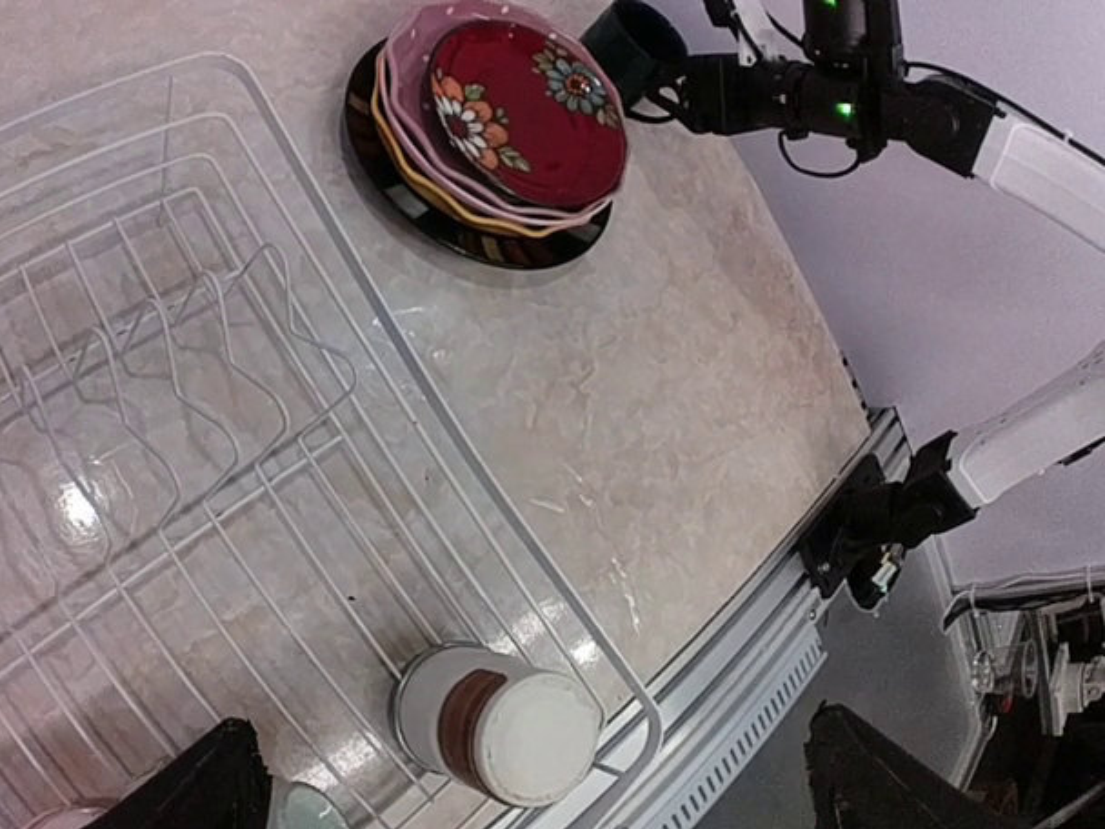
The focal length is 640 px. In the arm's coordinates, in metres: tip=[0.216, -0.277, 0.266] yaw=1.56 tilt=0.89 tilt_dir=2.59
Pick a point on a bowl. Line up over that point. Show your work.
Bowl: pixel (526, 108)
Where the gripper would land: (269, 652)
Offset right in the image ≈ 0.125 m
Offset up in the image ≈ 0.358 m
Image right, in the arm's axes = (cos(yaw), sin(yaw)) = (cos(1.56), sin(1.56)) = (0.011, 1.000)
Image up, in the arm's axes = (-sin(yaw), cos(yaw)) = (-1.000, 0.011)
Move = offset right × image right + offset up × image up = 0.125 × (0.011, 1.000) + 0.358 × (-1.000, 0.011) = (-0.357, 0.129) m
Target = tip + move = (0.216, -0.277) + (-0.357, 0.129) = (-0.141, -0.148) m
Length of the move = √((-0.357)² + 0.129²) = 0.380 m
Lined up already (within 0.02 m)? 0.380 ≥ 0.02, so no
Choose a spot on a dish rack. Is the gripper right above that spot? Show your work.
Dish rack: pixel (222, 504)
Where the gripper would land: (269, 652)
Offset right in the image ≈ -0.029 m
Offset up in the image ≈ 0.077 m
Image right, in the arm's axes = (cos(yaw), sin(yaw)) = (cos(1.56), sin(1.56)) = (0.011, 1.000)
Image up, in the arm's axes = (-sin(yaw), cos(yaw)) = (-1.000, 0.011)
Move = offset right × image right + offset up × image up = -0.029 × (0.011, 1.000) + 0.077 × (-1.000, 0.011) = (-0.077, -0.028) m
Target = tip + move = (0.216, -0.277) + (-0.077, -0.028) = (0.139, -0.305) m
Length of the move = √((-0.077)² + (-0.028)²) = 0.082 m
Lined up (within 0.02 m)? 0.082 ≥ 0.02, so no
